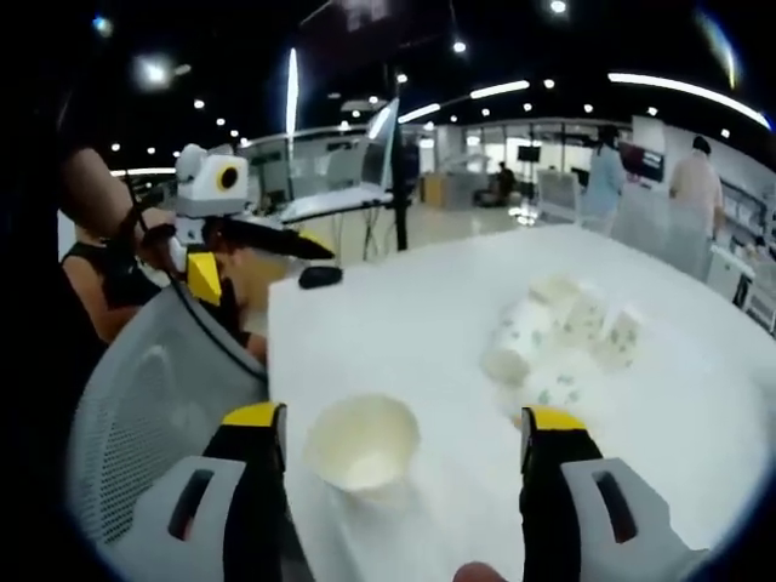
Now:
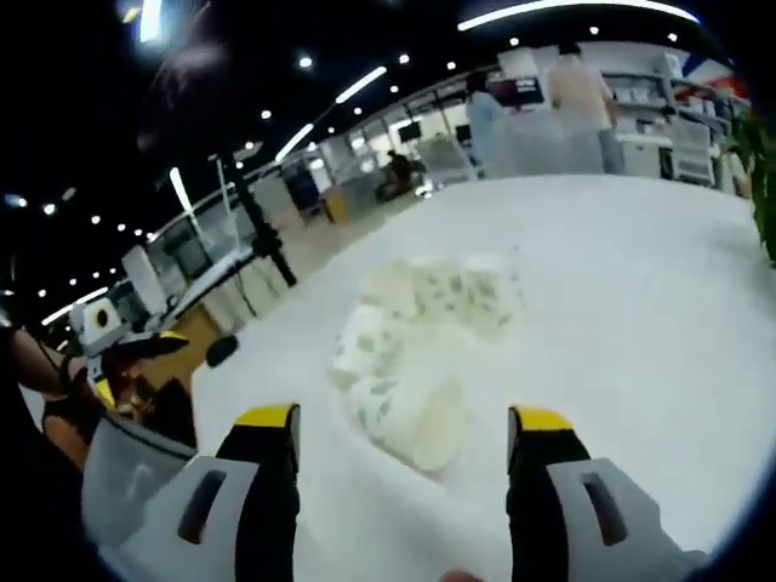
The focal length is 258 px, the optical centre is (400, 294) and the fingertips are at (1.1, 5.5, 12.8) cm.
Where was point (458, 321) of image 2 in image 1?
[589, 350]
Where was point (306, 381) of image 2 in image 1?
[440, 350]
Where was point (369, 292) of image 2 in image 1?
[544, 293]
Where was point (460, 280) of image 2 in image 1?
[604, 317]
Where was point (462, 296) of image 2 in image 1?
[601, 331]
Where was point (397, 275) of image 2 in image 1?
[566, 290]
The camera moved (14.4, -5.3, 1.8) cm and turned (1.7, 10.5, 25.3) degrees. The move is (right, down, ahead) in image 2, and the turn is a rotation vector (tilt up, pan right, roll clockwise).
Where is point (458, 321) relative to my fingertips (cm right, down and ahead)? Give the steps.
Same point in image 1: (589, 350)
Lens distortion: too large to triangulate
Estimated depth ≈ 30.3 cm
Right of the camera ≈ 7.0 cm
Down from the camera ≈ 3.2 cm
From the fingertips = (right, down, depth) - fingertips = (7.0, 3.2, 30.3) - (1.1, 5.5, 12.8) = (5.9, -2.3, 17.5) cm
Would closing now pinch that exact spot? no
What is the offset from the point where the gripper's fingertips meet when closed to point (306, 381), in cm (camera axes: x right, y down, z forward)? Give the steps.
Same point in image 1: (440, 350)
Lens distortion: too large to triangulate
Estimated depth ≈ 31.5 cm
Right of the camera ≈ -12.7 cm
Down from the camera ≈ 11.6 cm
From the fingertips = (right, down, depth) - fingertips = (-12.7, 11.6, 31.5) - (1.1, 5.5, 12.8) = (-13.8, 6.1, 18.7) cm
Would closing now pinch that exact spot? no
